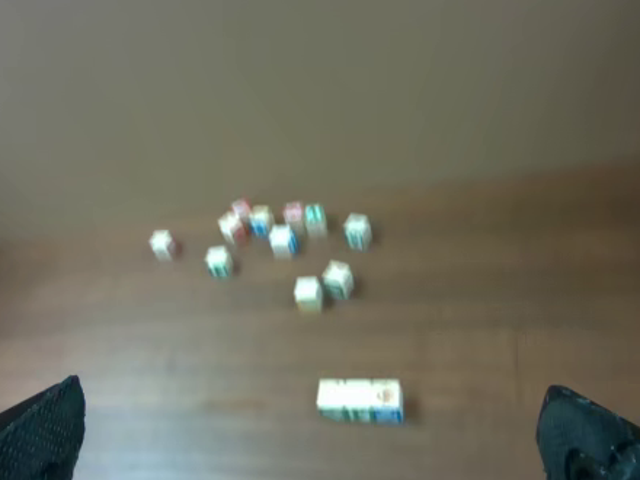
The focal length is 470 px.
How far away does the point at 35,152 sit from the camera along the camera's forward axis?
82.9 cm

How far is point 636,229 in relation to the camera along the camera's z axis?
620mm

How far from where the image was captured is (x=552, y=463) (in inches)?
3.59

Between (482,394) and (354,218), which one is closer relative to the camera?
(482,394)

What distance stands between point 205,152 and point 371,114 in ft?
0.94

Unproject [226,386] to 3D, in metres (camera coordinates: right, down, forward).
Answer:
(-0.120, 0.187, 0.602)

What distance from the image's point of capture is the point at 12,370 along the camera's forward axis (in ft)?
2.35

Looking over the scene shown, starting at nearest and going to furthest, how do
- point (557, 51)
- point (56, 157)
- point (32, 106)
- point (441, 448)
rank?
point (441, 448), point (557, 51), point (32, 106), point (56, 157)

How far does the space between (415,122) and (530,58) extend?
0.17 metres

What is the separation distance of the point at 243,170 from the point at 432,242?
1.121 ft

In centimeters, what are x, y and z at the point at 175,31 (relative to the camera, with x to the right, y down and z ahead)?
(-20.4, -29.3, 65.3)

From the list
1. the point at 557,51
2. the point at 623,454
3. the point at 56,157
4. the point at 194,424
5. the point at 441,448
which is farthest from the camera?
the point at 56,157

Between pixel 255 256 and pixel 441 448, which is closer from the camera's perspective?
pixel 441 448

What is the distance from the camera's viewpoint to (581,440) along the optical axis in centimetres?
8.2

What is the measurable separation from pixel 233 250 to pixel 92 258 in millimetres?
297

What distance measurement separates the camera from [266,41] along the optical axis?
0.65 m

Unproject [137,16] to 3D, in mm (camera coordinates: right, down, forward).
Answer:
(-255, -311, 645)

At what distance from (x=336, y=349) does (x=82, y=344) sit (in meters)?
0.41

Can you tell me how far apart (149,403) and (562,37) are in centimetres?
71.3

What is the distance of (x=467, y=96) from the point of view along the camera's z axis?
26.53 inches

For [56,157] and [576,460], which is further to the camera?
[56,157]

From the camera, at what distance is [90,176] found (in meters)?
0.85

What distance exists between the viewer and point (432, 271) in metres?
0.65
